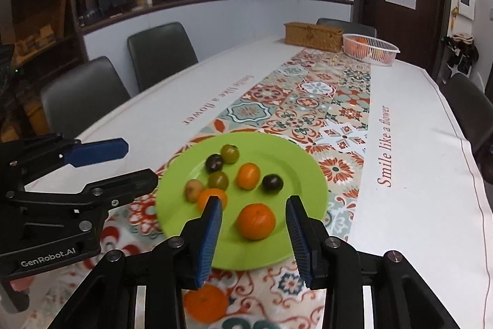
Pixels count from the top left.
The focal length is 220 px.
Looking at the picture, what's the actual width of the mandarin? Looks like 4.0 centimetres.
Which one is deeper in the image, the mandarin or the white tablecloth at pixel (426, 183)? That's the white tablecloth.
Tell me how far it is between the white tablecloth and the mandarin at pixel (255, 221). I'd say 29.1 centimetres.
